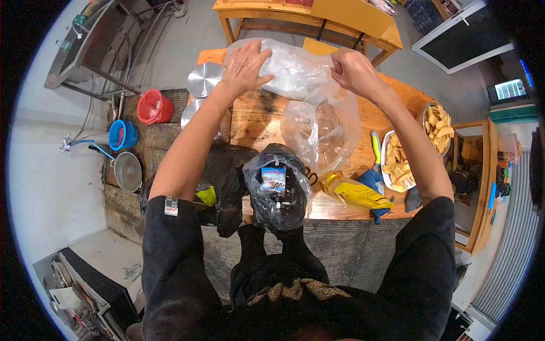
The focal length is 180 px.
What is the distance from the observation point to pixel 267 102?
54.5cm

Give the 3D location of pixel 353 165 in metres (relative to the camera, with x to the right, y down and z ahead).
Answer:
(0.265, -0.021, 0.566)

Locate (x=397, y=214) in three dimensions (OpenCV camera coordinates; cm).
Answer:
(51.4, 18.2, 60.3)

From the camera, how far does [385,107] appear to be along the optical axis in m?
0.227

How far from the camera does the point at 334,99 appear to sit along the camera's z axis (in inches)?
14.37

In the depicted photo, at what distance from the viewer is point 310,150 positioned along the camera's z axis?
30.6cm

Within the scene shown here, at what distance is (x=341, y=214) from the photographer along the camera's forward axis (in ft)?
1.875

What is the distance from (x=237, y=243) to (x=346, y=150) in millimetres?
1219

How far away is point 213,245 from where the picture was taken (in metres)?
1.292

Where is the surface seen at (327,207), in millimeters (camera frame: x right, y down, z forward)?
(169, 122, 561)

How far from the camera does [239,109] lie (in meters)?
0.535

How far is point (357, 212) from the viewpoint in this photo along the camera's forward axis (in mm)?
578

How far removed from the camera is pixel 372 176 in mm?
562
